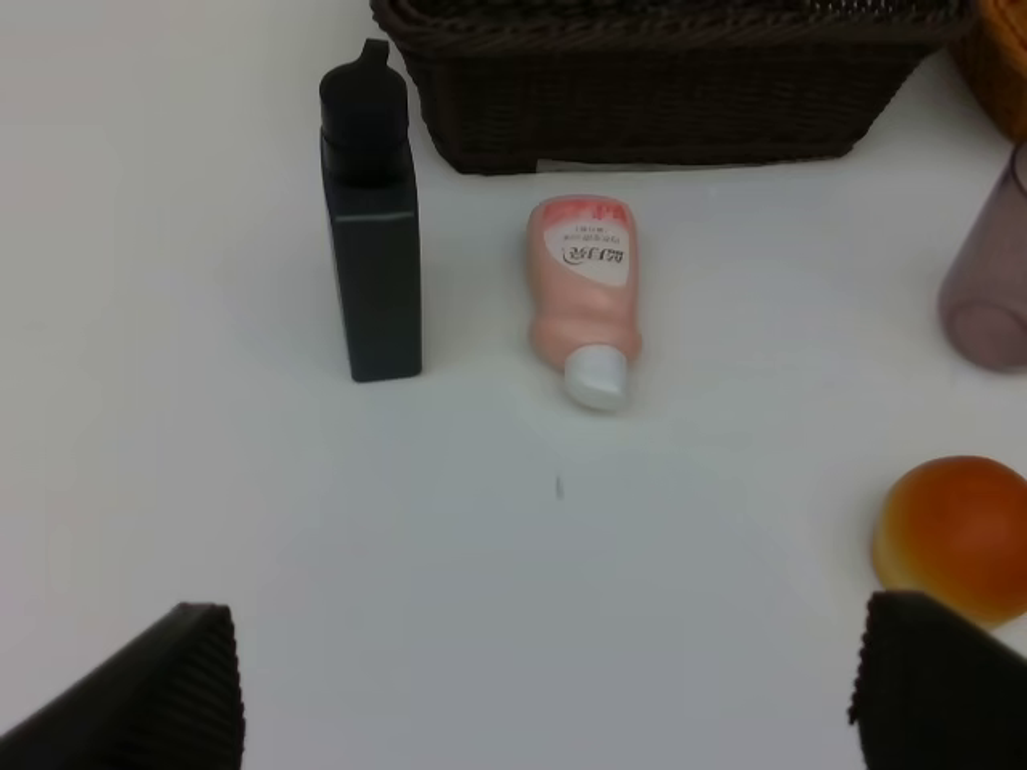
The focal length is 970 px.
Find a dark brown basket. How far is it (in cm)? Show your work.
Location: (674, 97)
Endpoints: (418, 87), (899, 87)
Apparent span = 899 - 418 = 481 px
True span: about 24.7 cm
Depth = focal length * true span / apparent span = 970 * 24.7 / 481 = 49.8 cm
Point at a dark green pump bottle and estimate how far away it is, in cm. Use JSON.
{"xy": [373, 241], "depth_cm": 37.5}
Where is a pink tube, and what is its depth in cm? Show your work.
Location: (586, 295)
Endpoints: (534, 305), (637, 301)
Apparent span = sqrt((637 - 534)^2 + (305 - 301)^2) = 103 px
True span: about 4.8 cm
Depth = focal length * true span / apparent span = 970 * 4.8 / 103 = 45.2 cm
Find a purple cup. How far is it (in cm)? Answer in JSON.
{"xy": [987, 265], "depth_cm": 45.0}
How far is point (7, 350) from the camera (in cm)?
44.2
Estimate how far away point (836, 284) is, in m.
0.503
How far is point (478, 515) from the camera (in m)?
0.411
